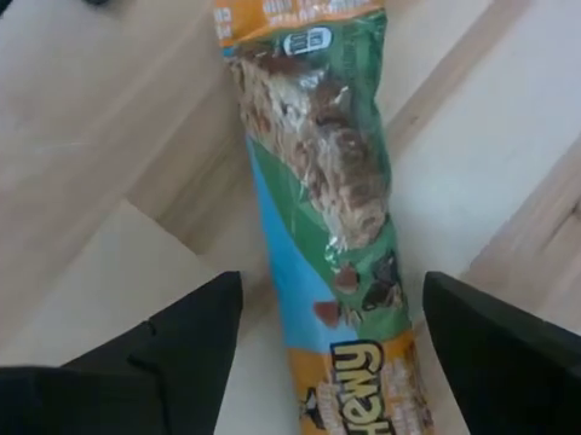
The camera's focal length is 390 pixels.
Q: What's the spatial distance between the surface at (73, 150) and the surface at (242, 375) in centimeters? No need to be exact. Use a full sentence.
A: A string stretched from the surface at (73, 150) to the surface at (242, 375) would measure 8 cm.
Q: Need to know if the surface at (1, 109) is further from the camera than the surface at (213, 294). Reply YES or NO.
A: YES
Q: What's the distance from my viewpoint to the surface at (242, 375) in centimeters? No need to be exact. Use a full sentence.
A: Judging by eye, the surface at (242, 375) is 11 cm from the camera.
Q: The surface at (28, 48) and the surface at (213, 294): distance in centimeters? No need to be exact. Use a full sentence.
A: The distance from the surface at (28, 48) to the surface at (213, 294) is 9 cm.
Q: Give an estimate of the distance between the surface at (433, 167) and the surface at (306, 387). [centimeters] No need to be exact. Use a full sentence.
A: The surface at (433, 167) and the surface at (306, 387) sit about 7 cm from each other.
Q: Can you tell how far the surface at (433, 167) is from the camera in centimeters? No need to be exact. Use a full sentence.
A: In camera coordinates, the surface at (433, 167) has a depth of 11 cm.
